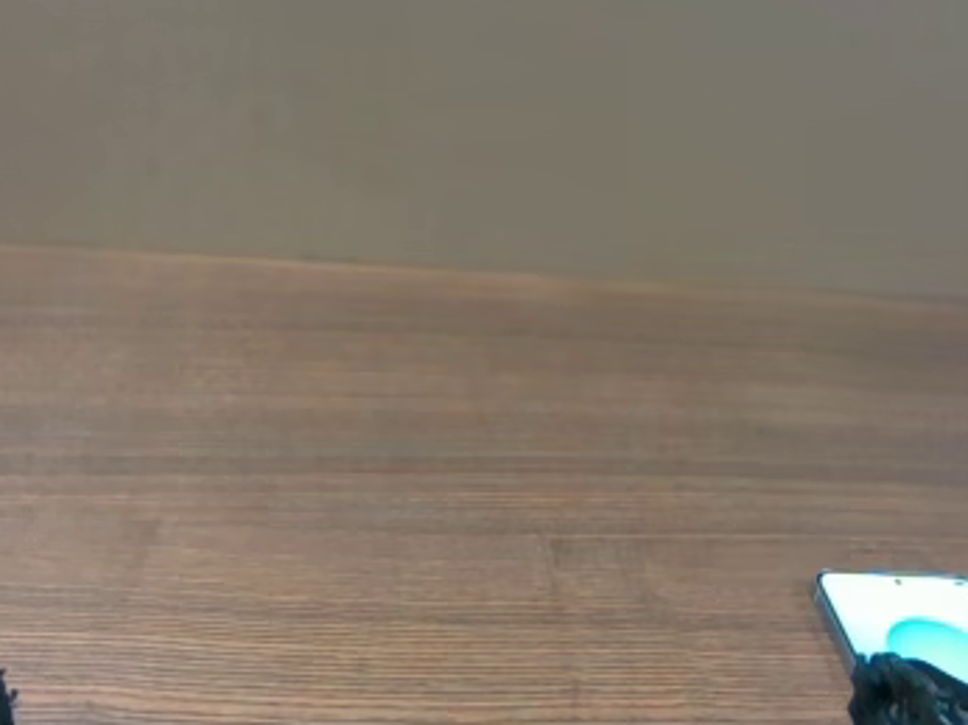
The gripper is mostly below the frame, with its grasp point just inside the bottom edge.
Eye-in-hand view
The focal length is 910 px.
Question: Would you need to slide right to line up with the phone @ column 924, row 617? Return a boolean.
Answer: True

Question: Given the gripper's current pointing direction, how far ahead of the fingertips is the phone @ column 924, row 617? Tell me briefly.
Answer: The phone @ column 924, row 617: 8.2 inches.

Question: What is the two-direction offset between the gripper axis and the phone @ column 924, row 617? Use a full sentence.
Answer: Move the gripper 7.4 inches to the right and 6.6 inches down.

